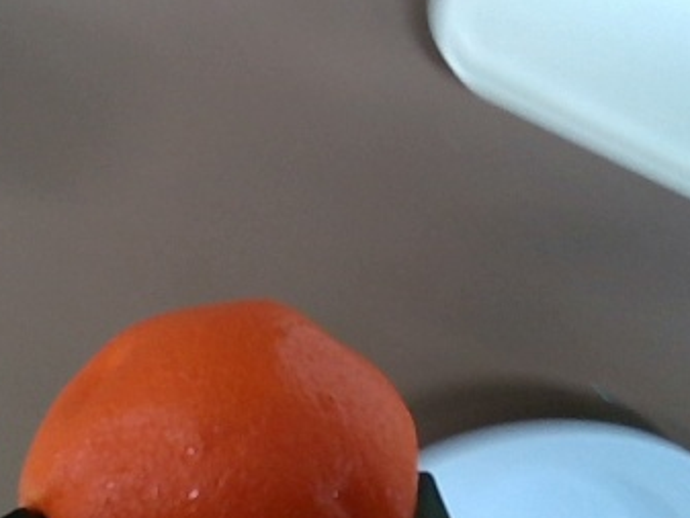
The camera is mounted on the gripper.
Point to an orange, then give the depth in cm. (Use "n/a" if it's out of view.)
(220, 504), 12 centimetres
